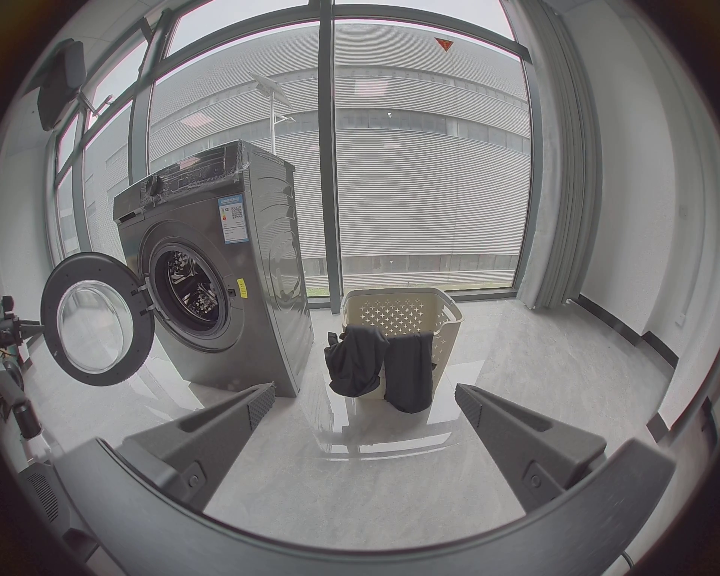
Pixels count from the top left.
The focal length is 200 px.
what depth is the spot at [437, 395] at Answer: 66.4cm
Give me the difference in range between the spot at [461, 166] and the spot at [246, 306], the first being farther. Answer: 55.0cm
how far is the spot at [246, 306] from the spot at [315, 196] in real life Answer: 81.5cm
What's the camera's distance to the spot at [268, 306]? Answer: 49.7cm
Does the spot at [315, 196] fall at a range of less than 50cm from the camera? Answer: no
